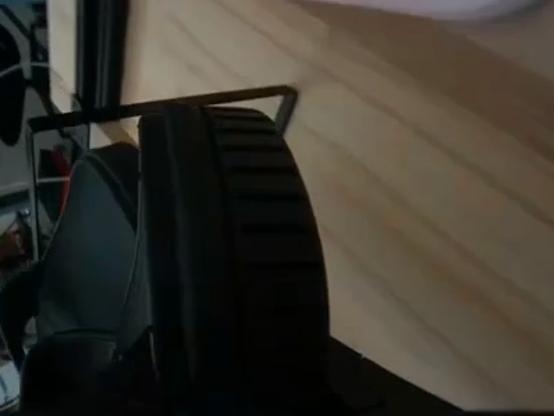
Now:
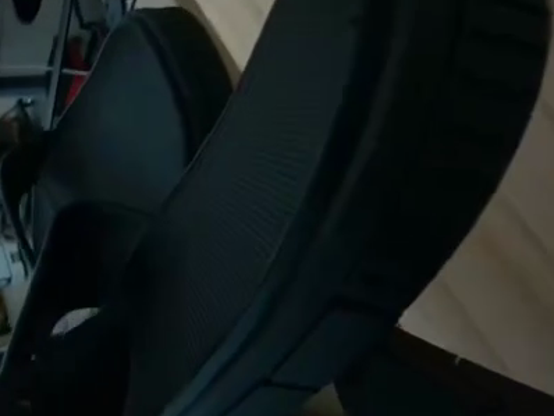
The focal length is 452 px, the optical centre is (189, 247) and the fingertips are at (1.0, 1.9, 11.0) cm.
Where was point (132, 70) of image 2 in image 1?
[96, 201]
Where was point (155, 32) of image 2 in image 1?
[106, 168]
